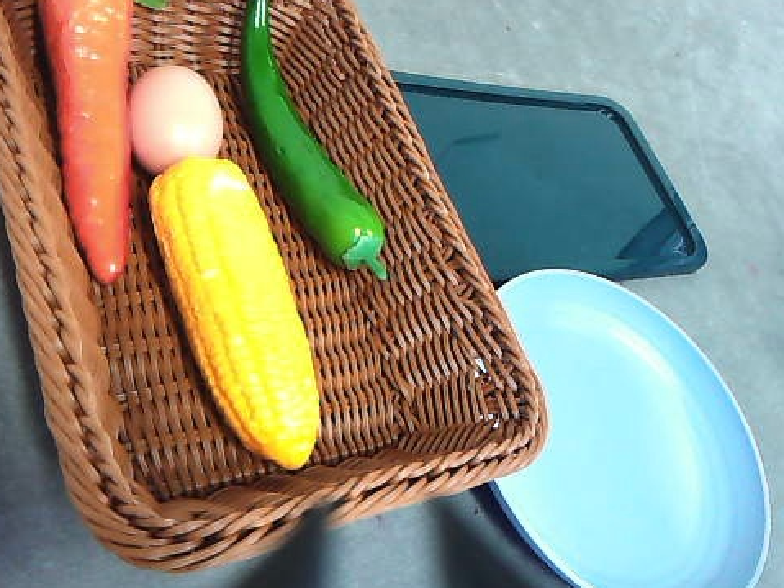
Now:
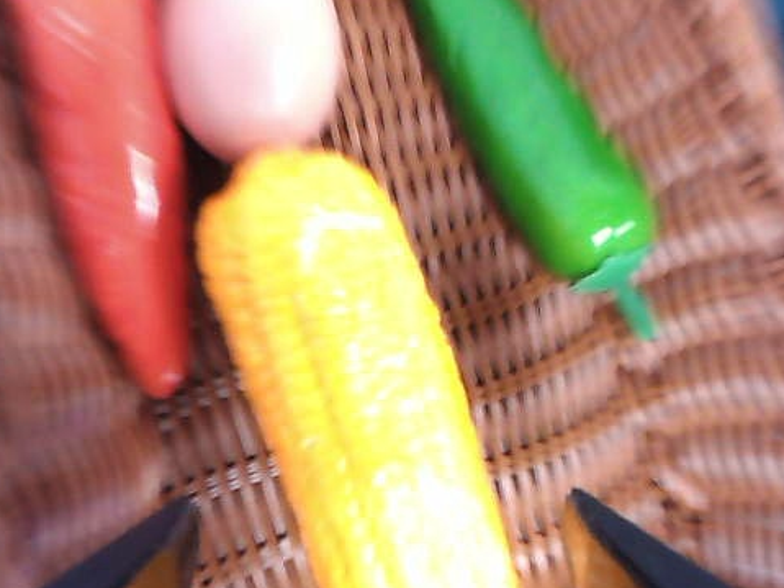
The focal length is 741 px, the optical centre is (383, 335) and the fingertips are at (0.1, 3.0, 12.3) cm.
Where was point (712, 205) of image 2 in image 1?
[412, 227]
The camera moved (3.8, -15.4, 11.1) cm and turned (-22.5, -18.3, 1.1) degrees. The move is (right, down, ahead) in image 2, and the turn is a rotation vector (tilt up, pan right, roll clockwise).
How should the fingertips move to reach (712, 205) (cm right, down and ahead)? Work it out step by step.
Match in image 1: (412, 227)
Lens distortion: small
With the camera's turn undone = (412, 227) rotated by (22.5, 18.3, -1.1) degrees = (684, -135)
Shift in y = -135 - 205 = -340 px
Pixels from centre = -135 - 335 = -470 px
Depth = (focal length * move down - pixels from centre * move ahead) / shift = (741 * (-15.4) - (-470) * 11.1) / (-340) = (-11411.4 - (-5217)) / (-340) = -6194.4 / (-340) = 18.2 cm
Right of the camera = (x - centre x) * depth / focal length = (712 - 383) * 18.2 / 741 = 8.1 cm
Down from the camera = (y - centre y) * depth / focal length = (205 - 335) * 18.2 / 741 = -3.2 cm
From the fingertips = (right, down, depth) - fingertips = (8.1, -3.2, 18.2) - (0.1, 3.0, 12.3) = (8.0, -6.2, 5.9) cm
Between the fingers? no
